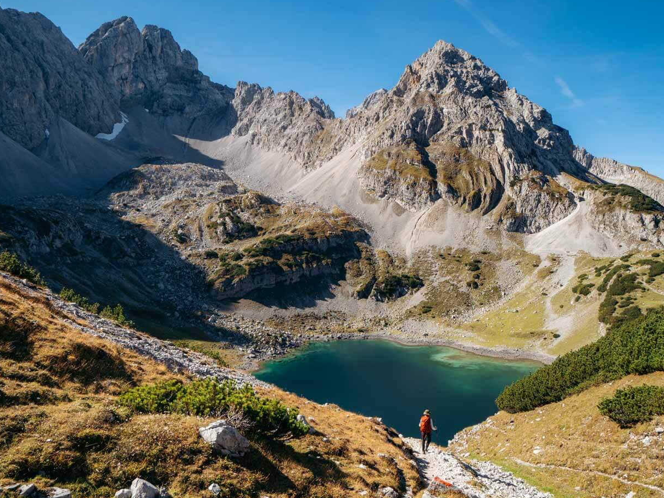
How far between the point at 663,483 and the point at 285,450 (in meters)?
17.0

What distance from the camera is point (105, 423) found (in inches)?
485

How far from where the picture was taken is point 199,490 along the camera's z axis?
11330 mm

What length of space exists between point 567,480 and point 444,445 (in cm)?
3244

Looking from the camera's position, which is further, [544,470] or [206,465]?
[544,470]

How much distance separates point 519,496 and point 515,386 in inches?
689

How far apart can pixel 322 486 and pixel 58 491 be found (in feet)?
26.1

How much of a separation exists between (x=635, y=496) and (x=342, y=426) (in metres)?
14.4

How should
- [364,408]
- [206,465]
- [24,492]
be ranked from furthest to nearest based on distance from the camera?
[364,408]
[206,465]
[24,492]

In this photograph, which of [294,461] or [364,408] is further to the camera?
[364,408]

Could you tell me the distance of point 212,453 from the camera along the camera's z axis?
12.5m

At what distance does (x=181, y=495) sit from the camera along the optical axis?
1090 cm

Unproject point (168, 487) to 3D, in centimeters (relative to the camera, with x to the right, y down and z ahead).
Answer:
(-466, 677, 1103)

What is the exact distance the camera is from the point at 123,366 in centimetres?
1925

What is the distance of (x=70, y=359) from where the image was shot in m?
16.9

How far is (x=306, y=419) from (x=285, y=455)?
6.06m

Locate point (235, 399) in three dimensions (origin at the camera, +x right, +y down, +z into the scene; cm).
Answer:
(-383, 596, 1549)

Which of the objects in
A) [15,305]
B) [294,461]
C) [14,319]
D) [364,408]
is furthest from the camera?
[364,408]

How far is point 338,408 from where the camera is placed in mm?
33101

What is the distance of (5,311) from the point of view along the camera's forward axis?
17.8 m

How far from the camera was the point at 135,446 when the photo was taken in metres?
11.7

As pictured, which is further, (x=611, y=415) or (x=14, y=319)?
(x=611, y=415)

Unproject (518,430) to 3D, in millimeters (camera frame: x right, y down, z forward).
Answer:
(14351, 14218, 31646)
